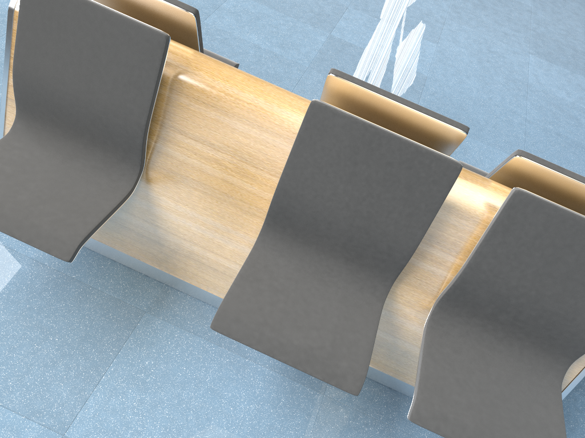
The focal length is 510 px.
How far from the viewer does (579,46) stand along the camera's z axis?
176 inches

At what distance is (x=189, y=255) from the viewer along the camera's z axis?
193 cm

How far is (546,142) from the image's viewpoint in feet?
11.0

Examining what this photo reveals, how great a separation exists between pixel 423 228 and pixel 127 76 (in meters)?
1.05

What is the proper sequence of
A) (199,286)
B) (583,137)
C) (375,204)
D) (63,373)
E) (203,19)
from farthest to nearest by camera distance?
(583,137) > (203,19) > (199,286) > (63,373) > (375,204)

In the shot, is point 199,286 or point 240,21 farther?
point 240,21

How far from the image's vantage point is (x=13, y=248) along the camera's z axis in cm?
195

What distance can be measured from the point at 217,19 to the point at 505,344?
2652 millimetres

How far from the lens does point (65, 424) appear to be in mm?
1612

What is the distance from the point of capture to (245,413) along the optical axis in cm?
177

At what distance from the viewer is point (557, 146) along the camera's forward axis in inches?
132

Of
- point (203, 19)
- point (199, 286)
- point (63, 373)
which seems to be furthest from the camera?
point (203, 19)

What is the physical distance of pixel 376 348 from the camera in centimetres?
191

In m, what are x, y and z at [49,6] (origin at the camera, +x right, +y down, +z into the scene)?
(-0.75, -0.66, 1.57)

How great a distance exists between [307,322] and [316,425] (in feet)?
1.52

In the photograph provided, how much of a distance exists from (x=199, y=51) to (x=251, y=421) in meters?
1.32

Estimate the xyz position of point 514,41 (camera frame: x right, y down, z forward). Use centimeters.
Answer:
(184, -147, 421)

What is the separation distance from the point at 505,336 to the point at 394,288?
0.40 m

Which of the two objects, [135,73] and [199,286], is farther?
[199,286]

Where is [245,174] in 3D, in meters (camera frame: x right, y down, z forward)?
(-0.16, -0.15, 1.73)

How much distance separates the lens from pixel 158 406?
1.71 meters

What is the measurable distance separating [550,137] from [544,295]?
220cm

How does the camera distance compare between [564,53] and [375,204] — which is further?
[564,53]
